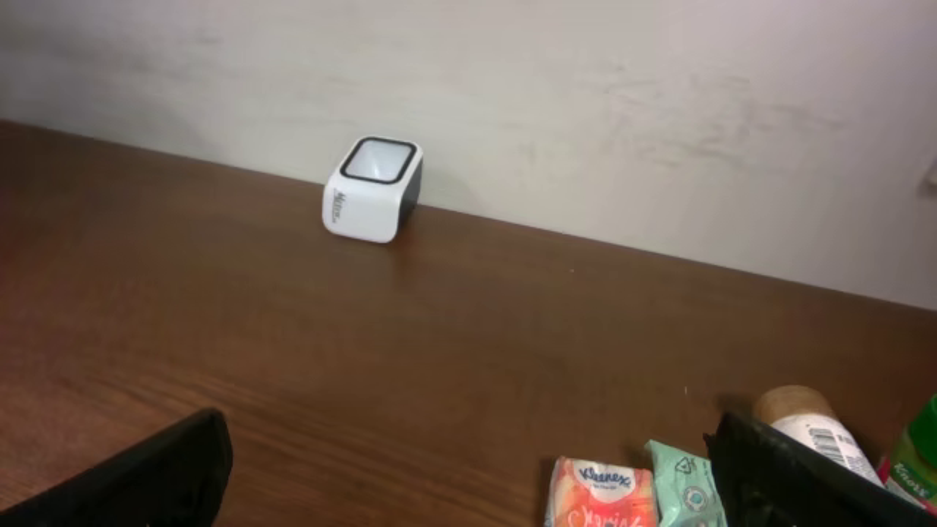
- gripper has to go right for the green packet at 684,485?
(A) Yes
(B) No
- (A)
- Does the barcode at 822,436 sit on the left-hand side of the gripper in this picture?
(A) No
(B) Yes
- (A)
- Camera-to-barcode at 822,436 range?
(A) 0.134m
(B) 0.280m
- (B)
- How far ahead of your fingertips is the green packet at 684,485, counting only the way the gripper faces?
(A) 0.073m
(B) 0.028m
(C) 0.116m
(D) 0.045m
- (C)
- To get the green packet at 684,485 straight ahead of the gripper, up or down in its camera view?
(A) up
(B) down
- (B)
